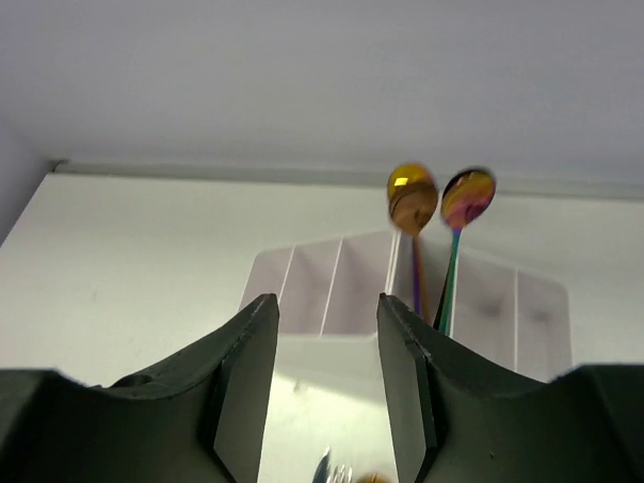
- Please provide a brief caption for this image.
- Gripper facing colorful spoons in a white organizer
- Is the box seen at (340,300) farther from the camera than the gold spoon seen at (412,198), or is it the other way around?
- The more distant is the box.
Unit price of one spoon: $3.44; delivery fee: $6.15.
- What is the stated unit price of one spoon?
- The stated unit price of one spoon is $3.44.
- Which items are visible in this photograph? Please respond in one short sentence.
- The photograph shows a white compartmented organizer, shiny metallic spoons, parts of other utensils at the bottom edge, and two black gripper fingers on a white surface.
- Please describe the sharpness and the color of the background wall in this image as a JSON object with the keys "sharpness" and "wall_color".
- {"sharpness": "slightly soft", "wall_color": "grey"}
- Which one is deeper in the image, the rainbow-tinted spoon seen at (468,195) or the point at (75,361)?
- The point at (75,361) is deeper.
